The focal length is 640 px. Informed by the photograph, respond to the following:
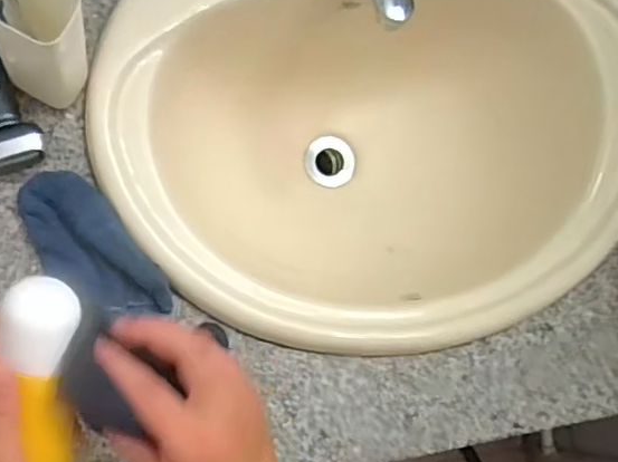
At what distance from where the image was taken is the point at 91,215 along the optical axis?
0.54 m

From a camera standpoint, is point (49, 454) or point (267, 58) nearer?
point (49, 454)

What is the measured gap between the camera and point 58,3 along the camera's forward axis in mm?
537

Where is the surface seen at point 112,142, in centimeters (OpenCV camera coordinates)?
(-17.6, -7.9, 56.6)

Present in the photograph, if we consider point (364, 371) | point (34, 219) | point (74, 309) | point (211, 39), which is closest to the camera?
point (74, 309)

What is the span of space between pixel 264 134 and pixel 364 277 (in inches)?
8.13

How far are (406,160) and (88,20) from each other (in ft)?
1.24

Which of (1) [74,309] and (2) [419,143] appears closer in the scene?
(1) [74,309]

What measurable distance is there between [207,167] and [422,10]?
27.4 centimetres

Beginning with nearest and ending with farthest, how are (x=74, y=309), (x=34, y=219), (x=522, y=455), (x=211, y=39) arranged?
(x=74, y=309) → (x=34, y=219) → (x=211, y=39) → (x=522, y=455)

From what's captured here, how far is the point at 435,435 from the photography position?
601mm

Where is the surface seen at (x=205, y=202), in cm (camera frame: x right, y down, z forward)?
(-12.6, -3.3, 77.0)

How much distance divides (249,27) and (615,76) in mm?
354

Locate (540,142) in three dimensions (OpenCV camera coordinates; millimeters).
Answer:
(226, -84, 746)

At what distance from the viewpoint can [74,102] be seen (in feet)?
1.89

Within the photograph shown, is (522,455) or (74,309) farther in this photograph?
(522,455)

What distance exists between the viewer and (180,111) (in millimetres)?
729

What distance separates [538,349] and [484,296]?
0.235 feet

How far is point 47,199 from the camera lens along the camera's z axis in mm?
537

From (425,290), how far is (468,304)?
17.2 cm

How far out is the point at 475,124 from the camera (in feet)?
2.51

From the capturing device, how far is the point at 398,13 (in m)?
0.62

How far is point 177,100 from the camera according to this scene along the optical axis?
0.72 metres
